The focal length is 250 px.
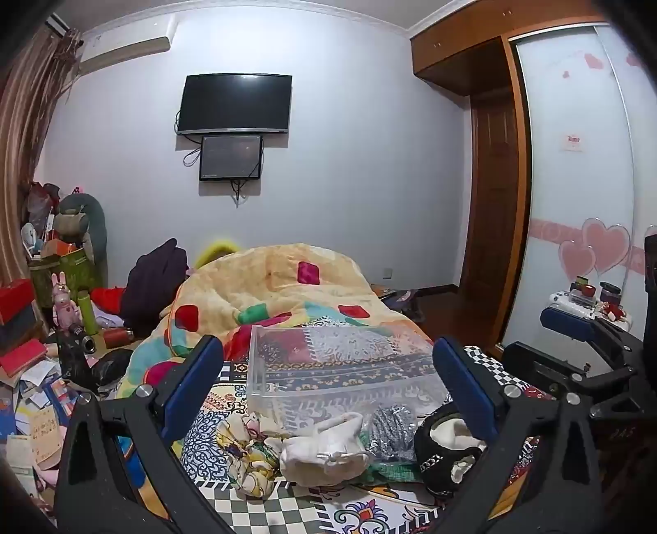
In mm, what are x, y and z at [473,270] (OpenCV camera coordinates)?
(1355, 44, 2111)

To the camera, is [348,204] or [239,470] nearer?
[239,470]

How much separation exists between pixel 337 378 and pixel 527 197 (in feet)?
4.350

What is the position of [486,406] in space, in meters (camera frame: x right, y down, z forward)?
(0.051, 0.046, 0.061)

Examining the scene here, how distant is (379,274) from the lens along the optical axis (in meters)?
2.043

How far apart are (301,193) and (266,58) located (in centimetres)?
105.9

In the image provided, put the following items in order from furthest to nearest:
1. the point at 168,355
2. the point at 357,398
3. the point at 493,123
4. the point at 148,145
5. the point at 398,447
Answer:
the point at 493,123
the point at 148,145
the point at 168,355
the point at 357,398
the point at 398,447

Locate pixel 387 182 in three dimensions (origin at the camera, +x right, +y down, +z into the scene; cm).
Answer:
(44.4, -63.7, 184.8)

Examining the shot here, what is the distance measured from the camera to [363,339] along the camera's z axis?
1.590 feet

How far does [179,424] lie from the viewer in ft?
0.200

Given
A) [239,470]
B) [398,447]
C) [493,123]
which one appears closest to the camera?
[239,470]

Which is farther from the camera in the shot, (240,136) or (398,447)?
(240,136)

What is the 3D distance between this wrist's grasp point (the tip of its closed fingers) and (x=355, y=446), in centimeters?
10.9

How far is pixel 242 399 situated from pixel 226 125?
5.078 feet

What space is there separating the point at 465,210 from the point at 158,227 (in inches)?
101.79

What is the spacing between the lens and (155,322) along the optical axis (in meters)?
0.722

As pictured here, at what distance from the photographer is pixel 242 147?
138.0 cm

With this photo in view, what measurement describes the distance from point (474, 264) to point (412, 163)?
3.583 ft

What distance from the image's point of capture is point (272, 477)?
0.560ft

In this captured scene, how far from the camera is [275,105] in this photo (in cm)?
136.6

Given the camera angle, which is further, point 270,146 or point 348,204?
point 348,204

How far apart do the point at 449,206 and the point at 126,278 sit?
2734 millimetres

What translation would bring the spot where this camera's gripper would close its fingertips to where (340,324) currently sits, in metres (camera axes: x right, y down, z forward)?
(0.023, 0.087, 0.378)

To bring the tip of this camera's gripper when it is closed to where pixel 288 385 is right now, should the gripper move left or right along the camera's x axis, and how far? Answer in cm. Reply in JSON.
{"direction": "left", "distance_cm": 5.9}

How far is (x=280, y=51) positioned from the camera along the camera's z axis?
1.301m

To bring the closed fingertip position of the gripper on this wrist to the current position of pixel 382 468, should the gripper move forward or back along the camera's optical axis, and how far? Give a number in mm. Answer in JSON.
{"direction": "forward", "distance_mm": 38}

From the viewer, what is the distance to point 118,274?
1333 mm
